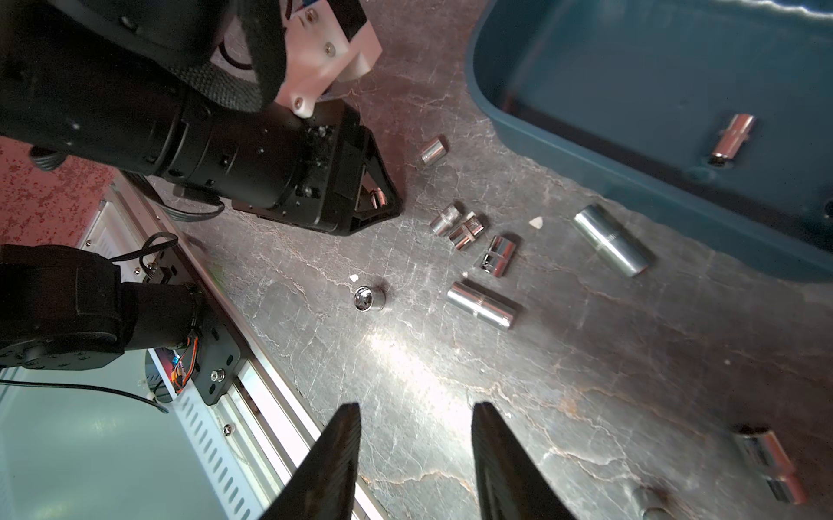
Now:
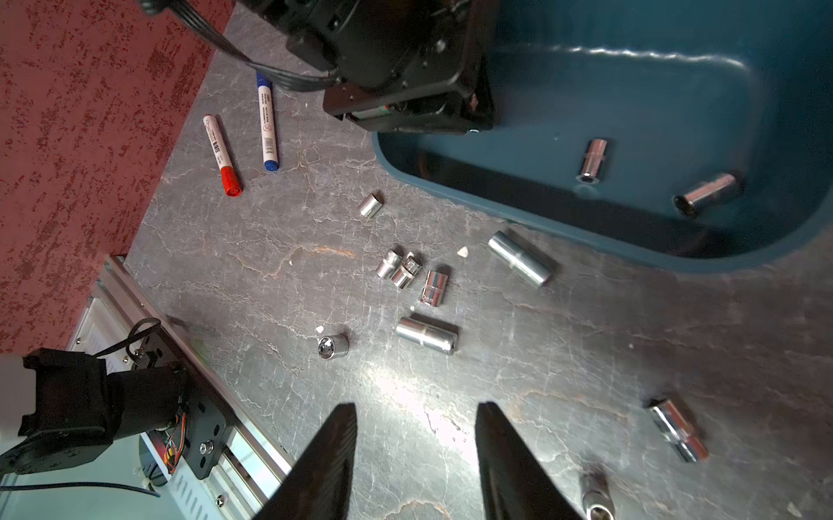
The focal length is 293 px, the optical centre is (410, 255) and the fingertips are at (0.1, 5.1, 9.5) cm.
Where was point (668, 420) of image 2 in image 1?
[763, 452]
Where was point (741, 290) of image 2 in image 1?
out of view
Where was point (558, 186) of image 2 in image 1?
[667, 163]
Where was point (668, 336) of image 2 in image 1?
[777, 360]
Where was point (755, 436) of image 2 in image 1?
out of view
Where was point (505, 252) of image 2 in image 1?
[594, 231]
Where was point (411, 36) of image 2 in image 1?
out of view
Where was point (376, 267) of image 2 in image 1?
[430, 222]
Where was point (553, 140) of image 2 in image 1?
[675, 108]
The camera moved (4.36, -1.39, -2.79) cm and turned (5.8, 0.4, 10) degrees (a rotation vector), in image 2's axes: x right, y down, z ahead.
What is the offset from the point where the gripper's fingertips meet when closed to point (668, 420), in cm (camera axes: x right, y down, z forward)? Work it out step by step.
Same point in image 1: (763, 452)
Lens distortion: small
Without the rotation = (763, 452) rotated by (-5.8, -0.4, -10) degrees = (814, 426)
Parallax in x = 814 - 668 = 146 px
Pixels from centre = 814 - 410 = 404 px
Depth = (focal length * move right - pixels from centre * move ahead) / parallax = (293 * 4.36 - 404 * (-2.79)) / 146 = (1277.48 - (-1127.16)) / 146 = 2404.64 / 146 = 16.5 cm
Right of the camera ~ 14.6 cm
Down from the camera ~ 8.7 cm
From the fingertips = (right, down, depth) - fingertips = (14.6, 8.7, 16.5) - (0.1, 5.1, 9.5) = (14.5, 3.6, 7.0) cm
Between the fingers? no
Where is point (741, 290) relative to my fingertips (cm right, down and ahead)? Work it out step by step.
Same point in image 1: out of view, so can't triangulate
Estimated depth ~ 17.2 cm
Right of the camera ~ 19.6 cm
Down from the camera ~ 2.0 cm
From the fingertips = (right, down, depth) - fingertips = (19.6, 2.0, 17.2) - (0.1, 5.1, 9.5) = (19.5, -3.1, 7.7) cm
Between the fingers? no
